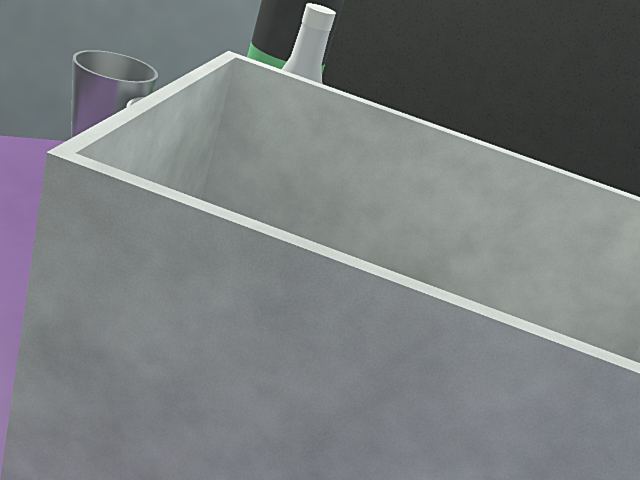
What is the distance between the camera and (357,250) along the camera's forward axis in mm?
625

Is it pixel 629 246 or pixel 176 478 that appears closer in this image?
pixel 176 478

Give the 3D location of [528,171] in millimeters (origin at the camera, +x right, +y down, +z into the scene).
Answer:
(151, -50, 570)

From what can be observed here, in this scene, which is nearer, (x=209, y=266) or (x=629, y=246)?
(x=209, y=266)

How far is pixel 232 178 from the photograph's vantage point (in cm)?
62.3

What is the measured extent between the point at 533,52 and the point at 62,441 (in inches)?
141.87

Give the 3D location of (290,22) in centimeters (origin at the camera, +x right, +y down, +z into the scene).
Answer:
(-3.2, -23.3, 84.3)

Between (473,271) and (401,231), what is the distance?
0.210ft

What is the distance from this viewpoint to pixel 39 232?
0.379 meters

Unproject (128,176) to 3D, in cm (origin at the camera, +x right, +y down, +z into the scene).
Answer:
(-8.8, -2.9, 36.2)

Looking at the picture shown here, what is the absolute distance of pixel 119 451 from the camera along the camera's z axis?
42.4cm

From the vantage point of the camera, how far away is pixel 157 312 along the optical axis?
0.382m

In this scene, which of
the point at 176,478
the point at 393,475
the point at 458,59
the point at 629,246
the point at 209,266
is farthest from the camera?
the point at 458,59

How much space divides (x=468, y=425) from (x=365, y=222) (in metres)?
0.267

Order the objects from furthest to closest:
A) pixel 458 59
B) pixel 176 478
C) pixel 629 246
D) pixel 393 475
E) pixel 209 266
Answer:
1. pixel 458 59
2. pixel 629 246
3. pixel 176 478
4. pixel 393 475
5. pixel 209 266

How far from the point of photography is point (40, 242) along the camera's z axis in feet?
1.249

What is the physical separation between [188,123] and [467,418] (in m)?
0.276

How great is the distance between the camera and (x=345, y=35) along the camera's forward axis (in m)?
3.876

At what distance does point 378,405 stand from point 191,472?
0.375 feet

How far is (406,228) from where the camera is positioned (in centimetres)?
60.8

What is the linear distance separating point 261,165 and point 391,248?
121 millimetres

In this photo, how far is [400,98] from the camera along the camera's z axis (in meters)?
3.933

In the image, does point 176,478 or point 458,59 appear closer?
point 176,478
